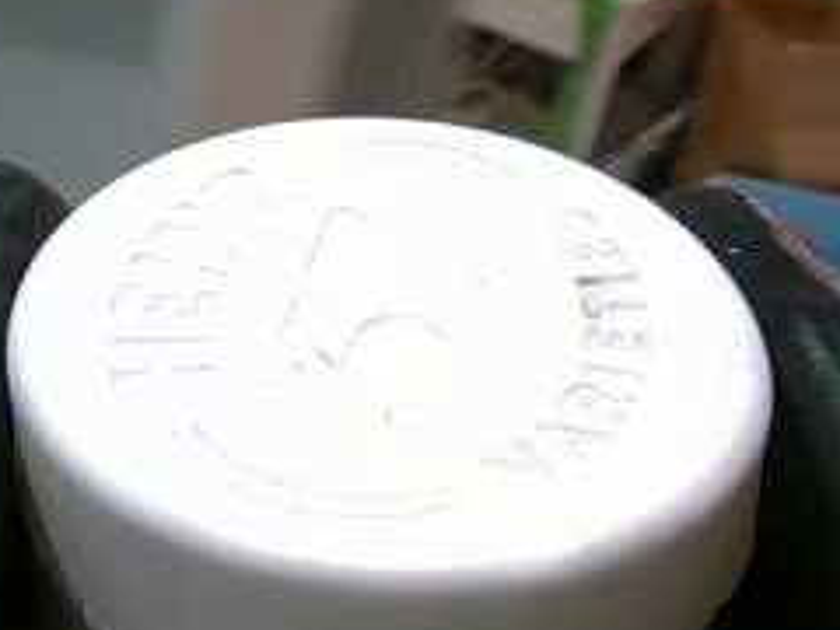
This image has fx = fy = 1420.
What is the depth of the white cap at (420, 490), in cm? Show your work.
Actual size ~ 3.3 cm
Opposite edges: (29, 490), (754, 490)
Apparent size = 754 - 29 = 725 px
Depth = focal length * actual size / apparent size = 1420 * 3.3 / 725 = 6.5 cm
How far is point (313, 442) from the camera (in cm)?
6.3
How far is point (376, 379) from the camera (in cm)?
6.6
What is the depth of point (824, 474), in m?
0.067
